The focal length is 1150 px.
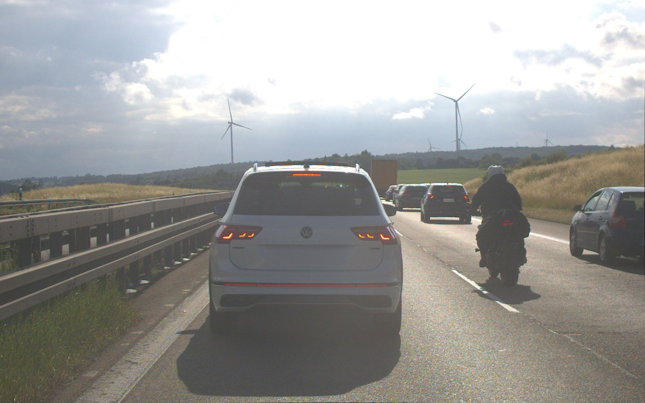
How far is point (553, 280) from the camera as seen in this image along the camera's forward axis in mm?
17683

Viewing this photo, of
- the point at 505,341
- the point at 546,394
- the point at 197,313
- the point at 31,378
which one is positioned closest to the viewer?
the point at 31,378

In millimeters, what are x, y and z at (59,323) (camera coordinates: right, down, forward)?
(-2043, 981, 9014)

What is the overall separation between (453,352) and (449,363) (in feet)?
2.61

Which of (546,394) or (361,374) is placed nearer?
(546,394)

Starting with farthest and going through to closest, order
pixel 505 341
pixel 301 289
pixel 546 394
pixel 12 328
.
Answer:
pixel 505 341 → pixel 301 289 → pixel 12 328 → pixel 546 394

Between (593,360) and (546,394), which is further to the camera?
(593,360)

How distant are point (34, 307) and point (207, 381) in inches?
66.4

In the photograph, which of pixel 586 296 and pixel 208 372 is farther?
pixel 586 296

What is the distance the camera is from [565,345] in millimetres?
10609

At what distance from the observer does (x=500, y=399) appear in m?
8.02

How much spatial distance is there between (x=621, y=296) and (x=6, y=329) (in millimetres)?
9302

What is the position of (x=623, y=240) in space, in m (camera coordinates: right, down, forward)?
(5.33, 0.75, 20.25)

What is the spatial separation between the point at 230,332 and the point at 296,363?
106cm

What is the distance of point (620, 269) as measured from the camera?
1987 centimetres

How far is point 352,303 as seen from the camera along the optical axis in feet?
32.9

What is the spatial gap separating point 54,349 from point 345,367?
2.33m

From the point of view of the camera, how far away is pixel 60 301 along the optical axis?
10346mm

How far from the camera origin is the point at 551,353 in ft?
33.3

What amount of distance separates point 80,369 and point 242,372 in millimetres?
1484

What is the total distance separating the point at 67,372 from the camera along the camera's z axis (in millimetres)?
8463

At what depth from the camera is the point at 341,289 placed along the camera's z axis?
33.3 feet

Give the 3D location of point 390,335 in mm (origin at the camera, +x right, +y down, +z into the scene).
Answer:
(641, 1253, 10533)
